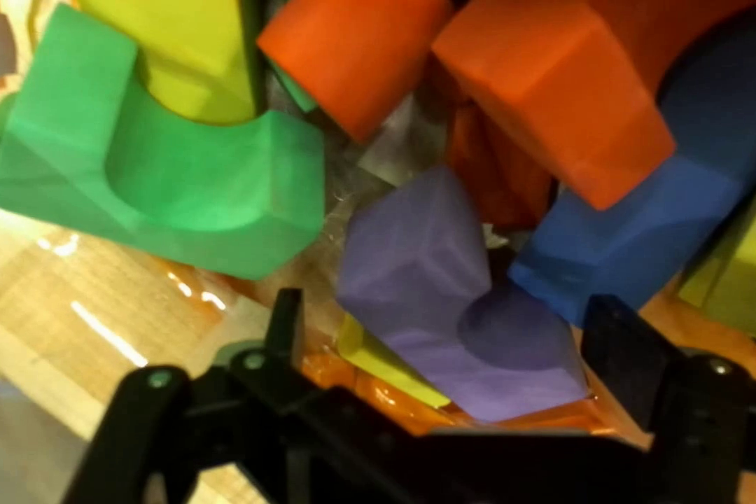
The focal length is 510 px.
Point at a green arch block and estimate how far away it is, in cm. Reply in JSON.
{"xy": [200, 193], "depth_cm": 13.3}
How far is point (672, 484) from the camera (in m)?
0.072
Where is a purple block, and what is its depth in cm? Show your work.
Location: (477, 334)
Edges: (371, 206), (528, 412)
Span in the image = √((528 - 371)² + (412 - 206)²) = 259 px
Physical span ≈ 7.7 cm
Depth = focal length · physical span / span in the image = 510 · 7.7 / 259 = 15.2 cm
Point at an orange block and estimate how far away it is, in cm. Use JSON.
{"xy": [346, 44], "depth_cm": 11.2}
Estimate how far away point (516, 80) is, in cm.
9.7
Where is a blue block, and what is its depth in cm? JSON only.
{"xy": [614, 250], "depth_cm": 14.0}
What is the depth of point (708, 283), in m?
0.135
